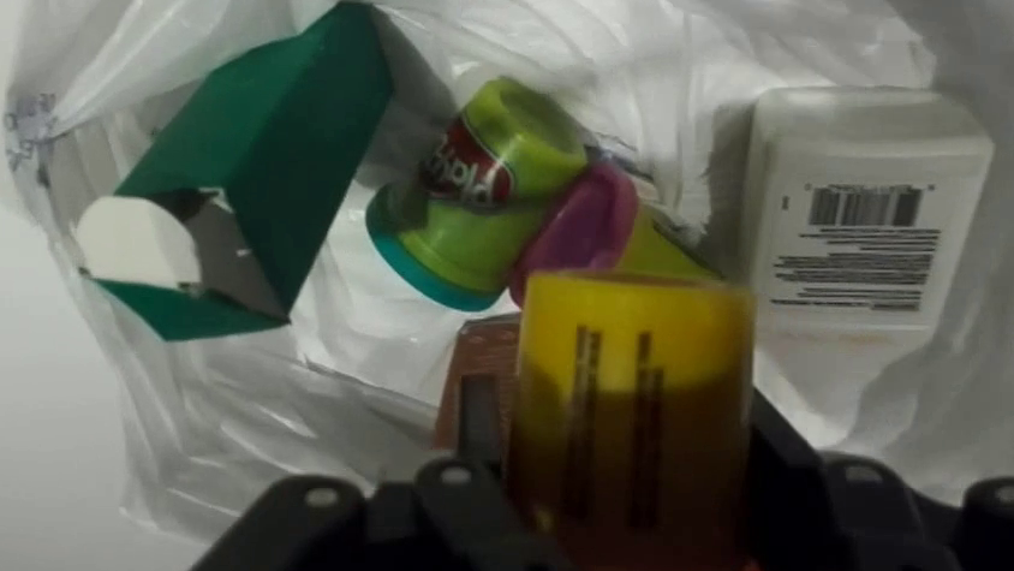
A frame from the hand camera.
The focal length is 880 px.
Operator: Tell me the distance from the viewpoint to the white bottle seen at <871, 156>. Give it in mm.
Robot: 230 millimeters
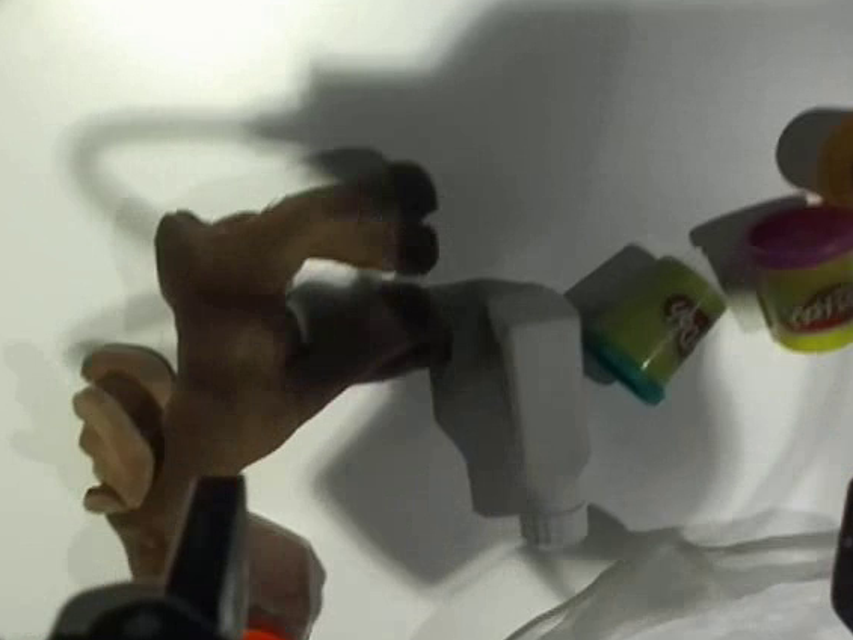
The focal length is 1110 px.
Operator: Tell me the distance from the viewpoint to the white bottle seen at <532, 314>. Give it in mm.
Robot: 484 millimeters
